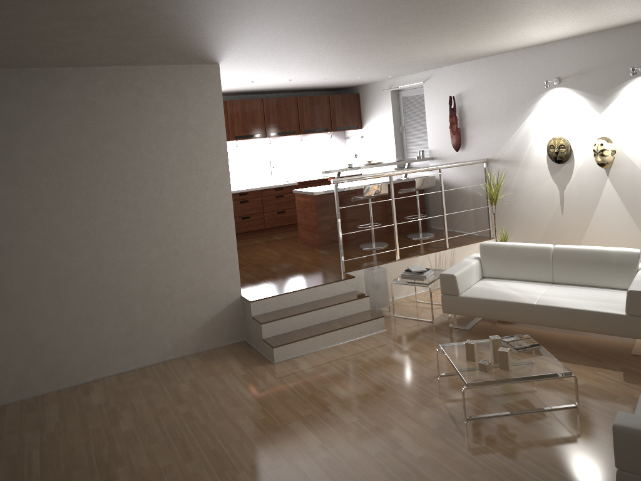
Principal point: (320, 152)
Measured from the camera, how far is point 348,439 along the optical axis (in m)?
3.60

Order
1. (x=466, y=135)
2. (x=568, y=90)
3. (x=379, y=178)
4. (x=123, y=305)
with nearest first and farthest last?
1. (x=123, y=305)
2. (x=568, y=90)
3. (x=466, y=135)
4. (x=379, y=178)

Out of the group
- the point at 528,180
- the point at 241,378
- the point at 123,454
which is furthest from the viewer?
the point at 528,180

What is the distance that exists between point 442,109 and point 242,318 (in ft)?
13.5

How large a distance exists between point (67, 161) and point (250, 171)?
4722 millimetres

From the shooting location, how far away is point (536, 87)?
638 cm

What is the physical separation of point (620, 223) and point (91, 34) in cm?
522

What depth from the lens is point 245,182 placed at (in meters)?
9.24

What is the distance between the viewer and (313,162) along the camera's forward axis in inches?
394

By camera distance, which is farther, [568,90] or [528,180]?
[528,180]

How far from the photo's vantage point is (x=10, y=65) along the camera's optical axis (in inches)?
177

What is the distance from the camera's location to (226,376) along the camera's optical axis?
475cm

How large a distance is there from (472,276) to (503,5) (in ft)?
9.08

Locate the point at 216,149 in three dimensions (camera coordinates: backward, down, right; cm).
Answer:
(-547, -3, -103)

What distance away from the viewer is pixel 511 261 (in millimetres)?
5473

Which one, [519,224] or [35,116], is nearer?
[35,116]

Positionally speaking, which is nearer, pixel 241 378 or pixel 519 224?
pixel 241 378

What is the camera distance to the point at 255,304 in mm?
5374

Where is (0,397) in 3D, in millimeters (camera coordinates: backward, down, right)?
(-4577, 2042, -2673)

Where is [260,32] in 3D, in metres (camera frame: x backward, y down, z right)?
(-4.07, -0.89, -0.44)

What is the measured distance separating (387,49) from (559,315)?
115 inches

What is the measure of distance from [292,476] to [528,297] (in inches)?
105

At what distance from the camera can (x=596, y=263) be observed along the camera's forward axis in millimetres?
5010
